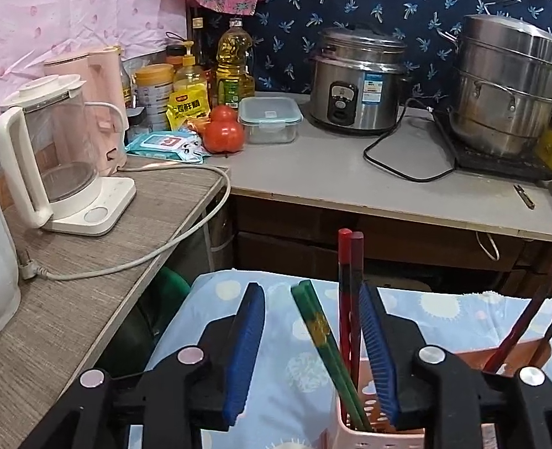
The nearer to the camera, of point 242,220 and point 428,194, is point 428,194.
Of point 387,209 and point 371,127, the one farther from the camera is point 371,127.
Taking depth into account, point 242,220 and point 371,127 are 39.8cm apart.
As the crow flies, point 387,209 to point 428,194 is 11.4cm.
